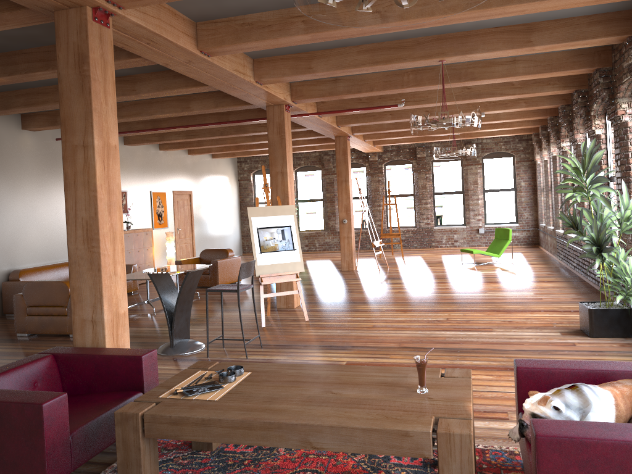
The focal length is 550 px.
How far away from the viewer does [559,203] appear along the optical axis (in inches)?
493

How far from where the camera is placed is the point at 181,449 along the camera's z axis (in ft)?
11.5

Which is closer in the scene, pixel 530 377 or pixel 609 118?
pixel 530 377

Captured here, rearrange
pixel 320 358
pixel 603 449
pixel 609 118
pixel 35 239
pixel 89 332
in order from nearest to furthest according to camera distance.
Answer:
pixel 603 449 → pixel 89 332 → pixel 320 358 → pixel 609 118 → pixel 35 239

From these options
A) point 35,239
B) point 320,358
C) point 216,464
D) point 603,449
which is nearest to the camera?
point 603,449

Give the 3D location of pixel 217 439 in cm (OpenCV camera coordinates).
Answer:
(-47, 109, 262)

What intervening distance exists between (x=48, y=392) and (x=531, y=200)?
15.2 m

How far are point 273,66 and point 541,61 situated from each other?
3.55m

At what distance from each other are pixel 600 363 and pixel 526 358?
7.46 feet

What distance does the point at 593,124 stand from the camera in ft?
27.3

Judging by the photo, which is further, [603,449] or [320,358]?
[320,358]

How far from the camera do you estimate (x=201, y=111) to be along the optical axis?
8.67 meters

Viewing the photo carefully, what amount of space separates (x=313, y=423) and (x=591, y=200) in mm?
4511

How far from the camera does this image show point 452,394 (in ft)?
9.09

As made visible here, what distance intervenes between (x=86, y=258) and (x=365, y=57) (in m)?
3.92

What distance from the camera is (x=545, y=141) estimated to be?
12.7 meters

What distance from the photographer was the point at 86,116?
4.00 meters

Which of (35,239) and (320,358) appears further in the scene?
(35,239)

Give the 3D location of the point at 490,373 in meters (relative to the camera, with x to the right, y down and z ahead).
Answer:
(1.52, 1.41, 4.78)

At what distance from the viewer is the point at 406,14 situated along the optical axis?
95.1 inches

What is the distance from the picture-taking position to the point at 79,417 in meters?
3.21

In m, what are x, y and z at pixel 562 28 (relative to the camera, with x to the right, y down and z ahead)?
(2.62, -1.95, 5.81)

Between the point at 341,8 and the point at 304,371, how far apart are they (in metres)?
2.05
